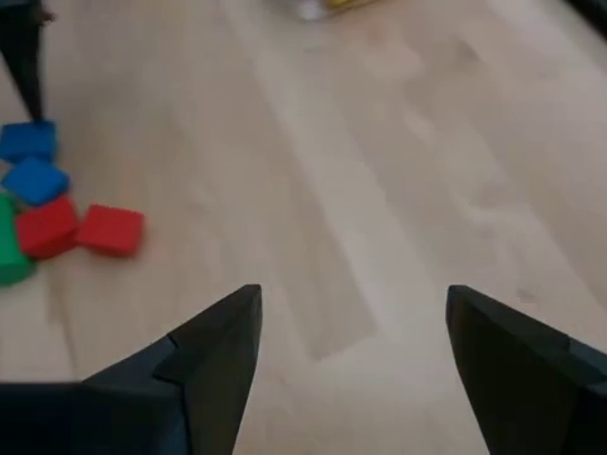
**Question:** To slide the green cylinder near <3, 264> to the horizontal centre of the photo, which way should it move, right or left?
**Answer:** Right.

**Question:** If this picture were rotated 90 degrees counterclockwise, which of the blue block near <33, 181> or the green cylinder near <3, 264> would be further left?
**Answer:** The blue block.

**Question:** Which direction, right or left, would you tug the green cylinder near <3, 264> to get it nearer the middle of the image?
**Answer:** Right.

